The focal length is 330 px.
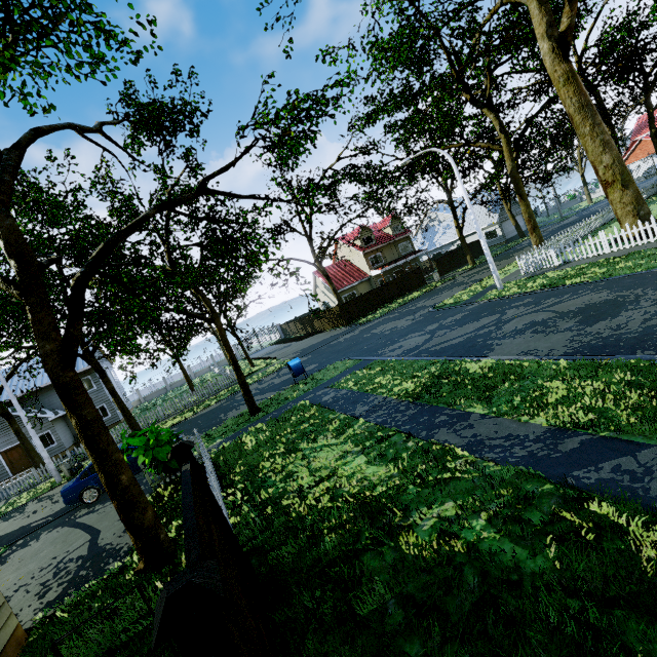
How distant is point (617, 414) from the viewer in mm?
5309

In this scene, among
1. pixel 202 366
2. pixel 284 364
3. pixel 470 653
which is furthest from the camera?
pixel 202 366

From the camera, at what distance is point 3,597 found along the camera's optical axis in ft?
19.7

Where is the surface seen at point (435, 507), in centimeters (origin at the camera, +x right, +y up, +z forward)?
(163, -273, 500)

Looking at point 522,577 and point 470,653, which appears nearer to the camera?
point 470,653

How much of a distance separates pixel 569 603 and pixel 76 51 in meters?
10.6

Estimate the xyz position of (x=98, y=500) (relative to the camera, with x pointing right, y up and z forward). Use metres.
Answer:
(-9.04, -6.74, 12.88)

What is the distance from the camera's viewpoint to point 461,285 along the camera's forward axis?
85.2ft

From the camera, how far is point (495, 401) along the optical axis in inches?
288

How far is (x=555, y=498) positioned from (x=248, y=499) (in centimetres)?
581

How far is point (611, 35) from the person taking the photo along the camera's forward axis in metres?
22.6

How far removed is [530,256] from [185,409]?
25.4 meters

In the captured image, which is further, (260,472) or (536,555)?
(260,472)

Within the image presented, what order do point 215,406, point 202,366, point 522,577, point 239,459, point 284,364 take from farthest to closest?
point 202,366
point 284,364
point 215,406
point 239,459
point 522,577

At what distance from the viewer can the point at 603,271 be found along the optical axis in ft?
43.9

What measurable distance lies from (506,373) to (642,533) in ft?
17.5

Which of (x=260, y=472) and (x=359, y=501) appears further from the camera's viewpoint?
(x=260, y=472)

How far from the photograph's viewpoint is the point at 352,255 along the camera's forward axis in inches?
1644

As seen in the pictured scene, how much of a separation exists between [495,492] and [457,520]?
713 millimetres

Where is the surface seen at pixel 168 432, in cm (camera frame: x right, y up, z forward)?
(-467, -305, 962)

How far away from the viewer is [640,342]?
7.33 meters

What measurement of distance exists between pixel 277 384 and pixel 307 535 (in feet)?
47.9

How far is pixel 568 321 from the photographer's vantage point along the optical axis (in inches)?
398
